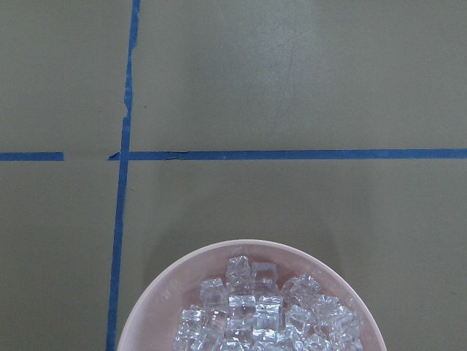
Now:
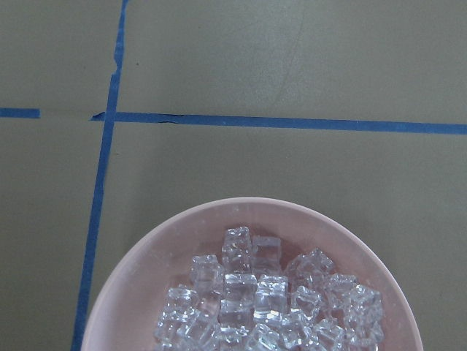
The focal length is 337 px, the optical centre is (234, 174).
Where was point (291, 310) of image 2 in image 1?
[286, 326]
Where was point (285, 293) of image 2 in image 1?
[279, 314]
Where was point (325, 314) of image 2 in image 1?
[315, 329]
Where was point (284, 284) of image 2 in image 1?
[278, 306]
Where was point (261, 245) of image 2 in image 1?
[259, 269]
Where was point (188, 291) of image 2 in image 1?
[198, 312]
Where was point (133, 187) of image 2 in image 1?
[148, 219]
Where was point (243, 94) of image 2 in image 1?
[240, 130]
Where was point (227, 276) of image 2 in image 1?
[231, 299]
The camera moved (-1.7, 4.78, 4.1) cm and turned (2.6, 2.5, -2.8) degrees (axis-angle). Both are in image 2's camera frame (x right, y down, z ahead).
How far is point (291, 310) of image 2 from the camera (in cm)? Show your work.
Match in image 1: (286, 326)
Lens distortion: small
Without the rotation = (286, 326) rotated by (-2.6, -2.5, 2.8) degrees = (264, 346)
Disparity in y = 346 − 310 = 36 px
Pixels from centre = 346 − 174 = 172 px
Depth = (focal length × move down − pixels from centre × move ahead) ÷ disparity = (337 × 4.78 − 172 × 4.1) ÷ 36 = (1610.86 − 705.2) ÷ 36 = 905.66 ÷ 36 = 25.2 cm
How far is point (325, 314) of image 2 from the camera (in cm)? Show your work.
Match in image 1: (315, 329)
Lens distortion: small
Without the rotation = (315, 329) rotated by (-2.6, -2.5, 2.8) degrees = (293, 350)
Disparity in y = 350 − 314 = 36 px
Pixels from centre = 350 − 174 = 176 px
Depth = (focal length × move down − pixels from centre × move ahead) ÷ disparity = (337 × 4.78 − 176 × 4.1) ÷ 36 = (1610.86 − 721.6) ÷ 36 = 889.26 ÷ 36 = 24.7 cm
